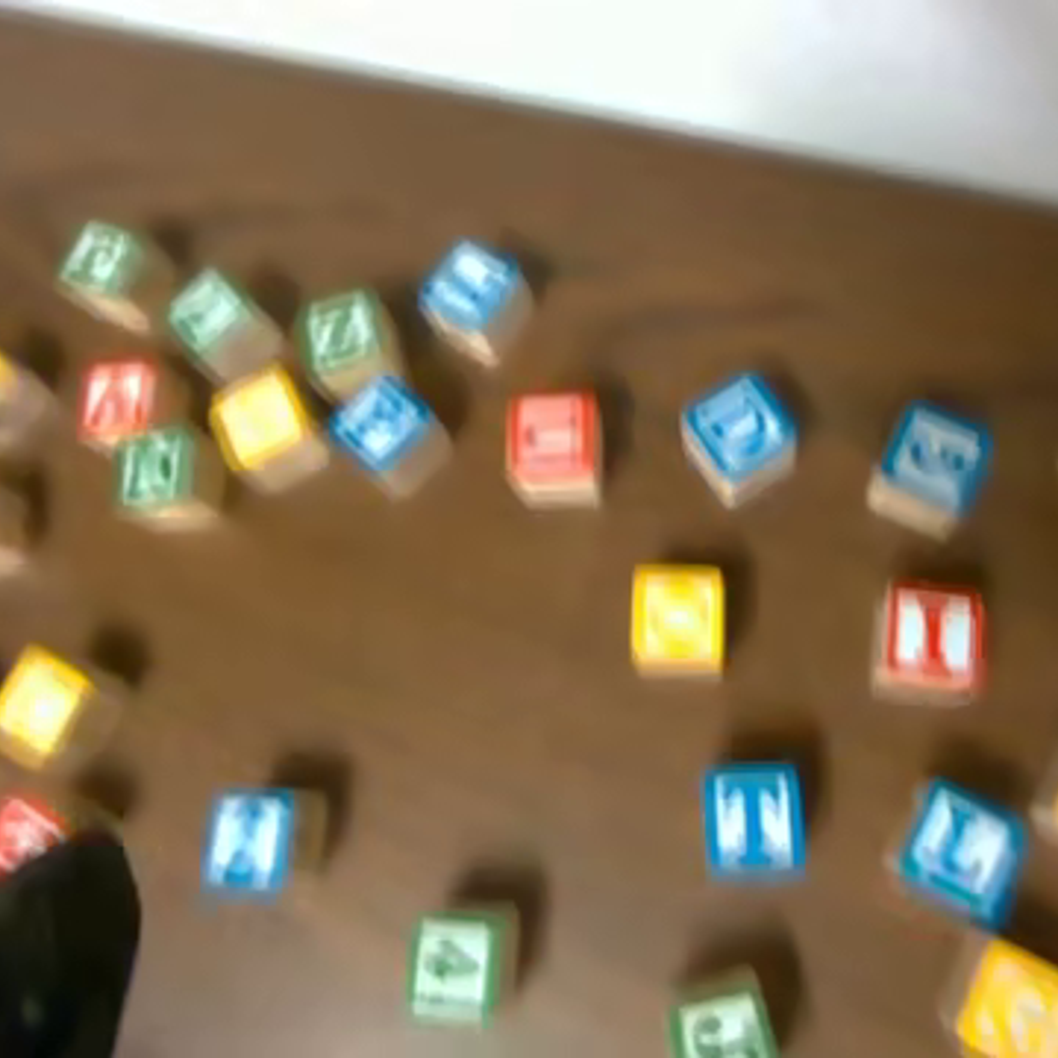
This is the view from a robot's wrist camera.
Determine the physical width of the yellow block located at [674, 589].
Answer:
1.2in
